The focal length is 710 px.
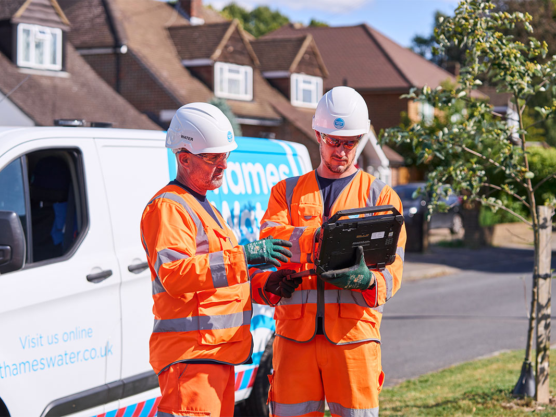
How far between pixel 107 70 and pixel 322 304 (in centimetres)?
2591

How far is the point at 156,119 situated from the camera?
26.8 metres

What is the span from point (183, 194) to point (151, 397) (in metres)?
1.80

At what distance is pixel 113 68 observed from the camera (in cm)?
2771

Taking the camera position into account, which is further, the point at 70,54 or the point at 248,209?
the point at 70,54

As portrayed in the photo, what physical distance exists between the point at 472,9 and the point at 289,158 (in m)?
1.90

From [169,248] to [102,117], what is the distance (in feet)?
67.6

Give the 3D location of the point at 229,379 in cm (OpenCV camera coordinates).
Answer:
(-23, 80, 330)

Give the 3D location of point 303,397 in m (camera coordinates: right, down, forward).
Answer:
(0.12, 0.92, 3.44)

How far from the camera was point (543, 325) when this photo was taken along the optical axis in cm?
577

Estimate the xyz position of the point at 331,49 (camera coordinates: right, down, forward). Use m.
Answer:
(3.13, -9.36, 41.69)

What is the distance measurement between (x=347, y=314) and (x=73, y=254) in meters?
1.79

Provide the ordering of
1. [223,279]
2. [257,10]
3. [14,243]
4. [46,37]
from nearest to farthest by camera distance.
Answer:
[223,279]
[14,243]
[46,37]
[257,10]

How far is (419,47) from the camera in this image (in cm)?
7143

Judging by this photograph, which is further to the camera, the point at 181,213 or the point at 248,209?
the point at 248,209

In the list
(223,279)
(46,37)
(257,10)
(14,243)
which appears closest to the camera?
(223,279)

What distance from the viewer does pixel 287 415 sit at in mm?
3445

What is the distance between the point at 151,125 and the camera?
24.6 metres

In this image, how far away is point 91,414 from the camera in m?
4.17

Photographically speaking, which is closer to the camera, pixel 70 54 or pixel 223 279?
pixel 223 279

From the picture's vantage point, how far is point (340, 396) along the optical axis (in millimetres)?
3391

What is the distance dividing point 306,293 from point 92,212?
63.4 inches

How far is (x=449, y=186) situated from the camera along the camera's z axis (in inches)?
234
